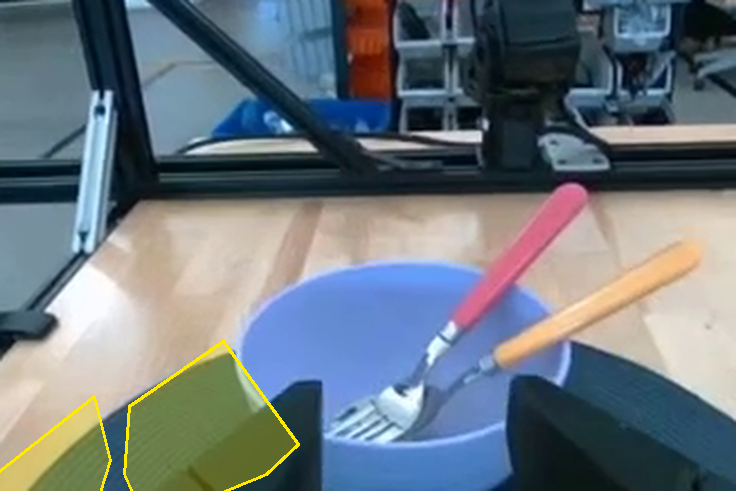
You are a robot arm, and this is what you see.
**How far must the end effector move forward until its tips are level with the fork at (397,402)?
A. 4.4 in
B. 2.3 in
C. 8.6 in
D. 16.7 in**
C. 8.6 in

